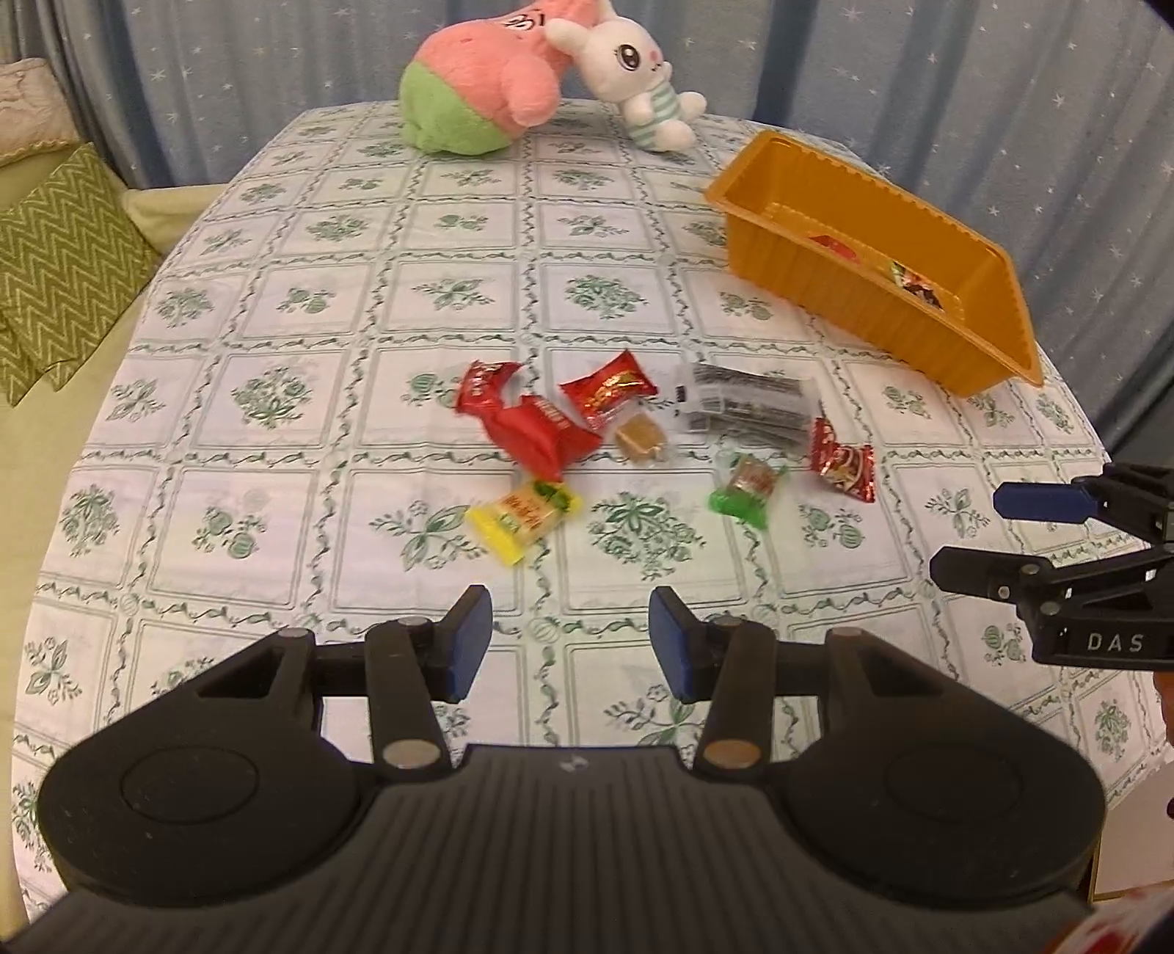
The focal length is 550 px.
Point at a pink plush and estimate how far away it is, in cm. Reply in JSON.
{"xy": [499, 71], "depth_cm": 38.0}
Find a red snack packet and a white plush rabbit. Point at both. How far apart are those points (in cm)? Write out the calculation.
Red snack packet: pixel (617, 382), depth ≈ 28.2 cm
White plush rabbit: pixel (621, 64), depth ≈ 41.2 cm
Difference in the image plane ≈ 33.2 cm
Depth difference = 41.2 - 28.2 = 13.0 cm
Total distance = sqrt(difference in the image plane^2 + depth difference^2) = sqrt(33.2^2 + 13.0^2) = 35.7 cm
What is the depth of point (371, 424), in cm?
27.1
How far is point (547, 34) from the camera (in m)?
0.39
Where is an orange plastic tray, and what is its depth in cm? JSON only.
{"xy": [780, 194], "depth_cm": 44.8}
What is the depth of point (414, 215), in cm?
38.7
